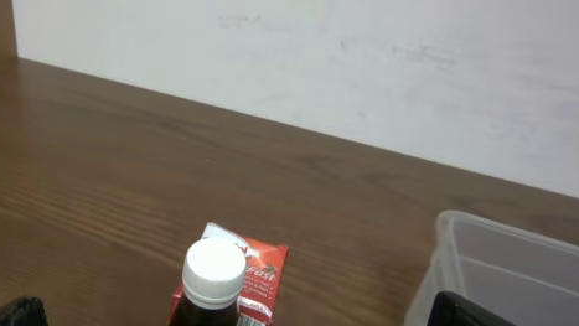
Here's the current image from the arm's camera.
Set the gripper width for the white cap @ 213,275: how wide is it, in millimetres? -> ~28 millimetres
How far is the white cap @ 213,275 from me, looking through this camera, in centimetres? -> ~18.5 centimetres
